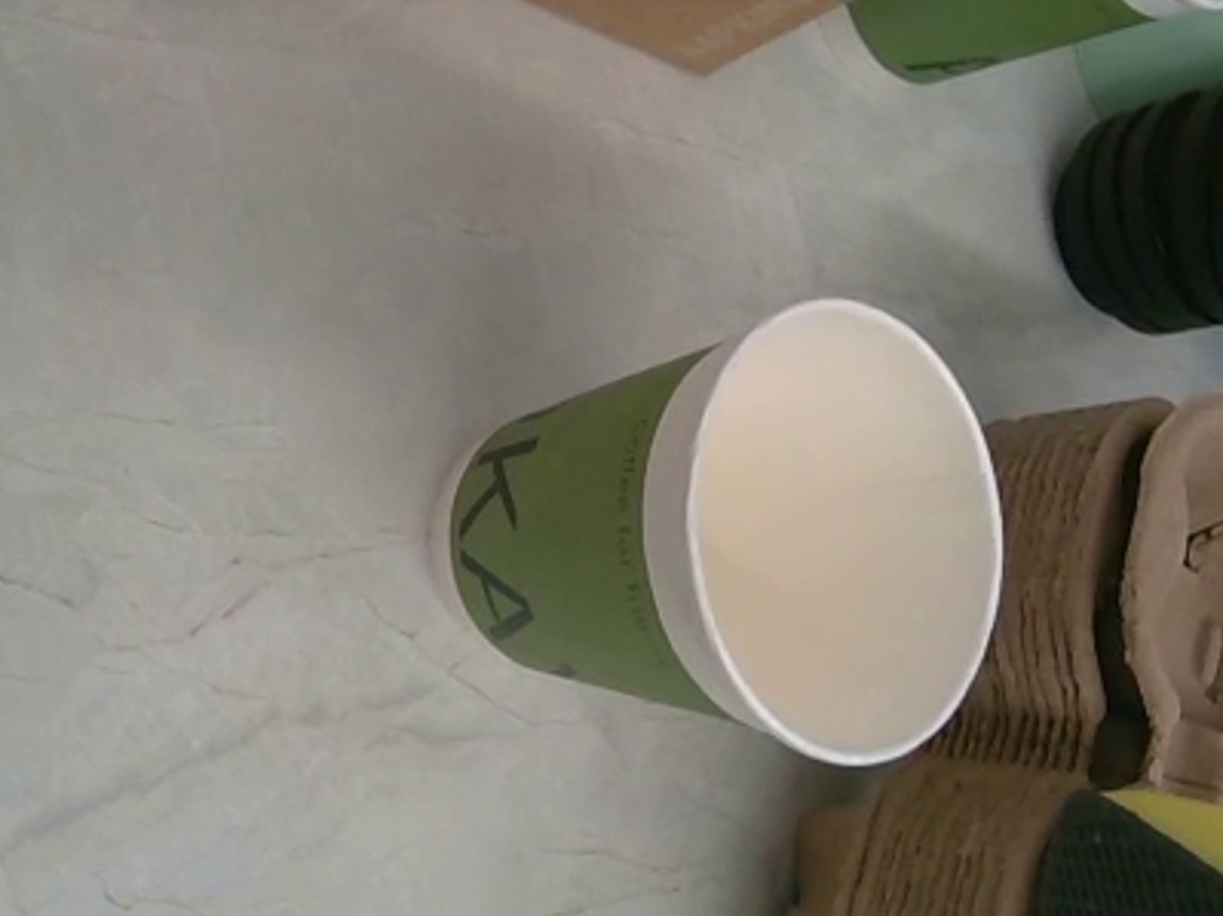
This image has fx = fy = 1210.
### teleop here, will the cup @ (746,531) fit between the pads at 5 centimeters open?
No.

